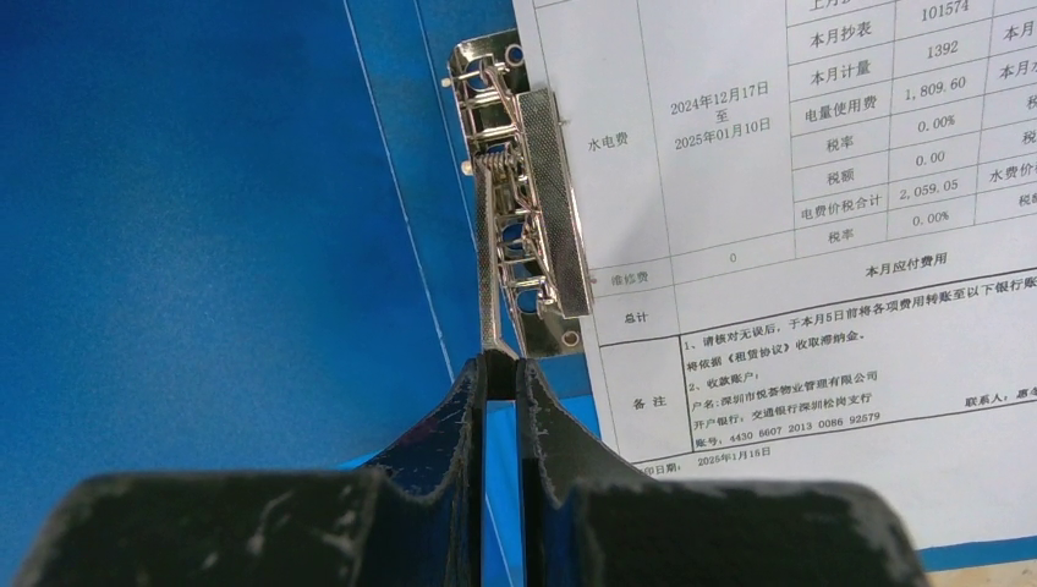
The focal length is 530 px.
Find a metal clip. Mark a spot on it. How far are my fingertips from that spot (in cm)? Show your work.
Where the fingertips would meet: at (504, 370), depth ≈ 14.9 cm
Metal clip: at (527, 220), depth ≈ 15.6 cm
Ahead = object depth - fingertip depth = 15.6 - 14.9 = 0.7 cm
Right of the fingertips ≈ 0.7 cm
Down from the fingertips ≈ -4.3 cm
Distance = √(ahead² + right² + down²) = √(0.7² + 0.7² + (-4.3)²) = 4.4 cm
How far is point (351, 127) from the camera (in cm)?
15.1
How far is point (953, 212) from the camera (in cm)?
16.3
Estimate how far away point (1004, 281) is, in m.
0.174
